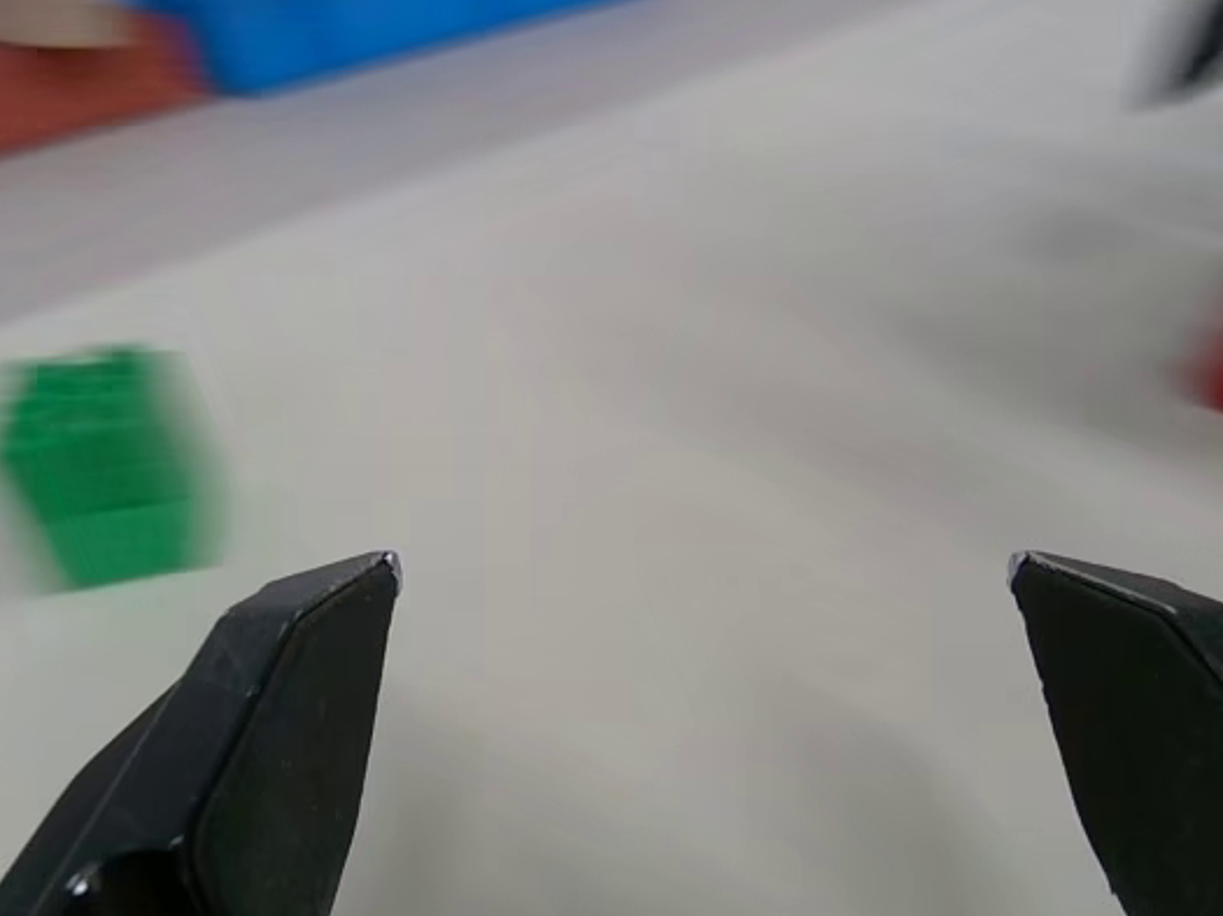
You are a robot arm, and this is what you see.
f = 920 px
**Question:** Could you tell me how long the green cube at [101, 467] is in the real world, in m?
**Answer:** 0.048

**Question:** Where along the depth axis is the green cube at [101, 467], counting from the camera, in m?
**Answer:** 0.178

